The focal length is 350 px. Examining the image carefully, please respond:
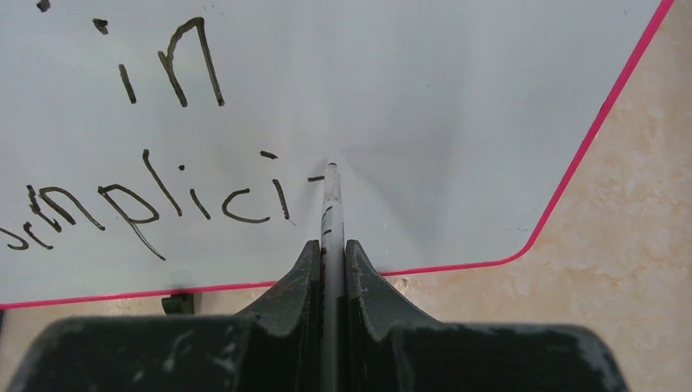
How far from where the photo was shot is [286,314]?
0.072 m

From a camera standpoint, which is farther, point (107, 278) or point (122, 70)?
point (107, 278)

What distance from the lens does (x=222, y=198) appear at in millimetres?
207

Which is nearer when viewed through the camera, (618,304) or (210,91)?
(210,91)

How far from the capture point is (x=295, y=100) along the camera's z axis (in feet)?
0.555

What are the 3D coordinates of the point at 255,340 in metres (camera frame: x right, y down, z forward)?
(-0.008, 0.013, 0.032)

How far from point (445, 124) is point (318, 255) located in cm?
11.1

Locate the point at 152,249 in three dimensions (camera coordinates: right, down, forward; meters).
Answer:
(-0.128, 0.034, 0.231)

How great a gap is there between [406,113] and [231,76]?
87mm

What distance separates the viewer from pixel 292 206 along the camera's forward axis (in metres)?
0.216

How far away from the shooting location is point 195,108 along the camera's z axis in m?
0.167

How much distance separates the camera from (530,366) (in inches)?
1.21

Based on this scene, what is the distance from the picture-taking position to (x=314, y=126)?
180mm

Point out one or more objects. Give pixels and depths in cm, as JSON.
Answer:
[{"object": "marker", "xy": [331, 192], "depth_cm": 16.7}]

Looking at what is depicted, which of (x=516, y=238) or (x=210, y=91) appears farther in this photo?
(x=516, y=238)

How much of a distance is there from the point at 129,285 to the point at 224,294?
0.069m

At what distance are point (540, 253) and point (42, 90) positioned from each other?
357 millimetres

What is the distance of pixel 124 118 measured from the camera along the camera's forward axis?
16.7cm
